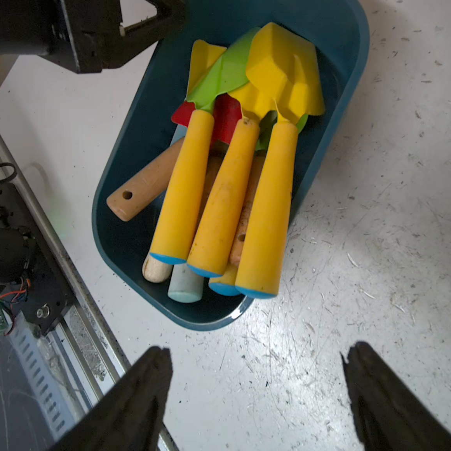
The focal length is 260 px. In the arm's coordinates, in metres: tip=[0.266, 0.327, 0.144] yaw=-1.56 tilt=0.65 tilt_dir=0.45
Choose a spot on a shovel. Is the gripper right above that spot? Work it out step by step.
Shovel: pixel (283, 65)
Going straight down, the gripper lands at: (302, 296)
Offset right in the picture ~ -0.003 m
Offset up in the picture ~ 0.157 m
Picture right, in the arm's axes = (cos(yaw), sin(yaw)) = (cos(-1.56), sin(-1.56)) = (0.011, -1.000)
Picture up, in the arm's axes = (-sin(yaw), cos(yaw)) = (1.000, 0.011)
Move = offset right * picture right + offset up * picture up = -0.003 * (0.011, -1.000) + 0.157 * (1.000, 0.011) = (0.157, 0.005) m
Goal = tip + move = (0.266, 0.327) + (0.157, 0.005) = (0.423, 0.332) m
Length of the move = sqrt(0.157**2 + 0.005**2) = 0.157 m
Lined up (within 0.02 m)? 0.157 >= 0.02, so no
